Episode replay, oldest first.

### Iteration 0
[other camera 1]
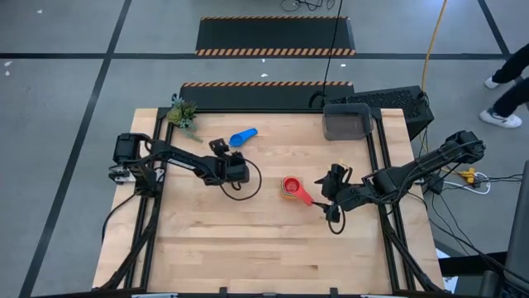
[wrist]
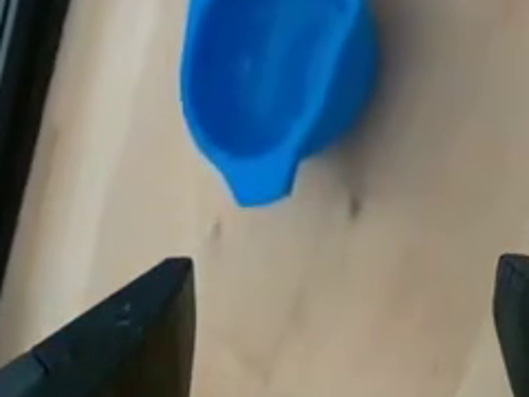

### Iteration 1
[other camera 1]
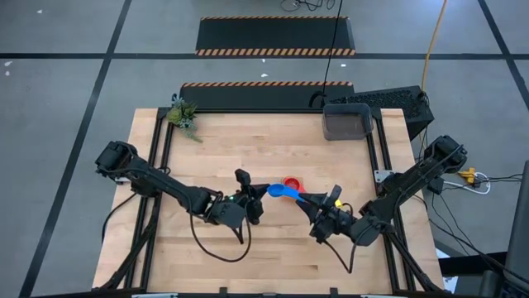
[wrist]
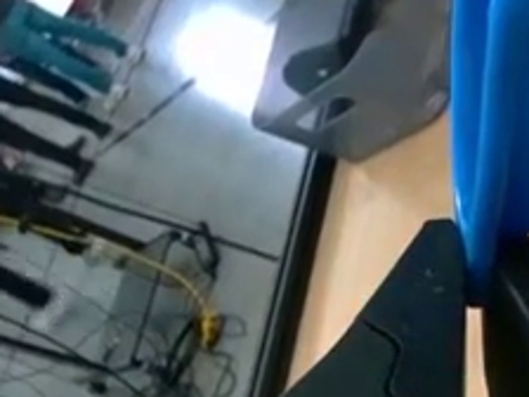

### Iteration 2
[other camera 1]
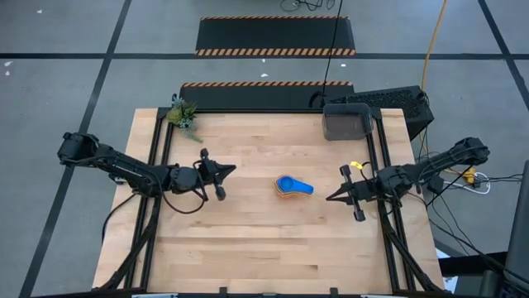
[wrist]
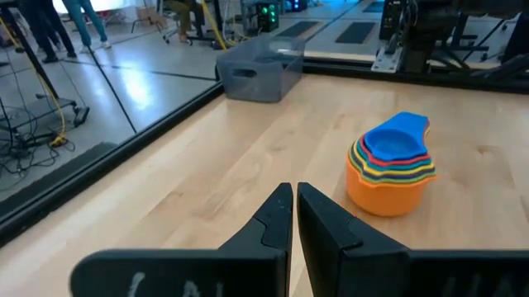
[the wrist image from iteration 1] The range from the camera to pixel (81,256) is 359.8 cm.
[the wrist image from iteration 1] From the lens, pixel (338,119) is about 53.2 cm away.
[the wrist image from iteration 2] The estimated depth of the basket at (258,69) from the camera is 49.3 cm.
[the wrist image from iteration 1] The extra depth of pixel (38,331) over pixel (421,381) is 310.5 cm.
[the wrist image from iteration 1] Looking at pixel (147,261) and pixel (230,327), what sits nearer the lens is pixel (230,327).
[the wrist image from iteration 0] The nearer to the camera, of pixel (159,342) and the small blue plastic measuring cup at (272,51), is pixel (159,342).
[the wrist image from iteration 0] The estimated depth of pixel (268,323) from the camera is 17.9 cm.
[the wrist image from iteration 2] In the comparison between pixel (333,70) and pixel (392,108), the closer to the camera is pixel (392,108).
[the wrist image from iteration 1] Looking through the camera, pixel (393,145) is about 55.1 cm away.
